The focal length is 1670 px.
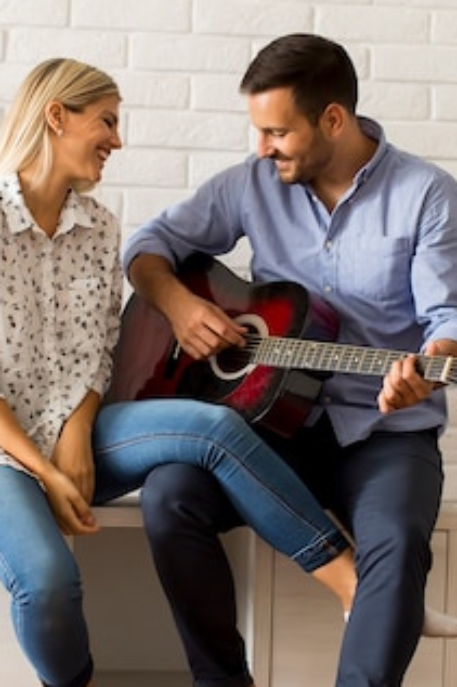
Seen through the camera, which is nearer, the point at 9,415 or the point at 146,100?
the point at 9,415

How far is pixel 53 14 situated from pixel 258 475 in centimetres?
118

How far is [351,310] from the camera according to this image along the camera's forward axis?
9.77 feet

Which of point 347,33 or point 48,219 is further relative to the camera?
point 347,33

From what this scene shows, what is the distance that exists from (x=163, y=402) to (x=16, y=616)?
0.44 meters

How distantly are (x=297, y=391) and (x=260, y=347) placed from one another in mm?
105

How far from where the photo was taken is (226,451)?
2738mm

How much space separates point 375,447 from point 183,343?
39 cm

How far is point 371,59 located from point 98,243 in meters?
0.83

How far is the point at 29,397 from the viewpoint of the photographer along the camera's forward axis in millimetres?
2885

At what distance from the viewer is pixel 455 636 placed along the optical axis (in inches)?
109

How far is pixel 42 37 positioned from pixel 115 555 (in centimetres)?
106

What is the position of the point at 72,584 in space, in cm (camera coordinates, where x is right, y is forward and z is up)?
(-25, 267, -38)

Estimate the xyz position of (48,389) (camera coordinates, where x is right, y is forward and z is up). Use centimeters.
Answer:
(-31, 290, -8)

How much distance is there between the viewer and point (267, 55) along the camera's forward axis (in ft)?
9.80

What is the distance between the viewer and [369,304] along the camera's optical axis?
298cm

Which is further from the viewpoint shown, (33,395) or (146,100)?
(146,100)

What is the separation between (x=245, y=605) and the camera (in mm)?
3017

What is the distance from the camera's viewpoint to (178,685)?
10.3ft

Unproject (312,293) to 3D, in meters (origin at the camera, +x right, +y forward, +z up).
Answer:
(0.15, 2.99, 0.09)

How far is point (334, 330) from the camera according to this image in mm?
2929
